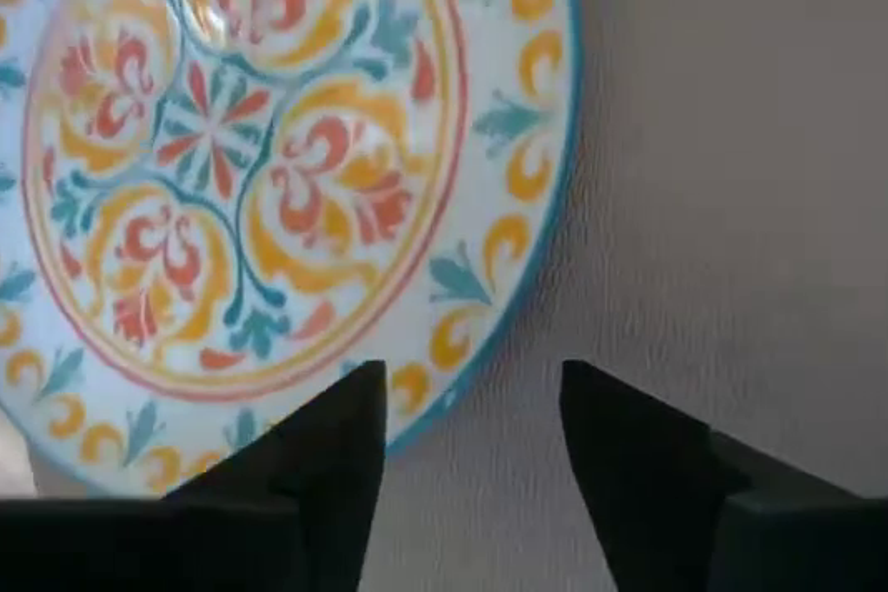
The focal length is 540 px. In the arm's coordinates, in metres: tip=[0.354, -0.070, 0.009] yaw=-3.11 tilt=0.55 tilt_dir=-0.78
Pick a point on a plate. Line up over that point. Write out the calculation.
Plate: pixel (250, 170)
Going straight down, the gripper lands at: (508, 373)
Gap right in the image ≈ -0.068 m
Gap up in the image ≈ 0.052 m
Image right, in the arm's axes = (cos(yaw), sin(yaw)) = (cos(-3.11), sin(-3.11)) = (-1.000, -0.032)
Image up, in the arm's axes = (-sin(yaw), cos(yaw)) = (0.032, -1.000)
Move = gap right · image right + gap up · image up = -0.068 · (-1.000, -0.032) + 0.052 · (0.032, -1.000) = (0.070, -0.050) m
Target = tip + move = (0.354, -0.070) + (0.070, -0.050) = (0.424, -0.120) m
Distance to move = √(0.070² + (-0.050)²) = 0.086 m
Lined up before moving (within 0.02 m)? 0.086 ≥ 0.02, so no
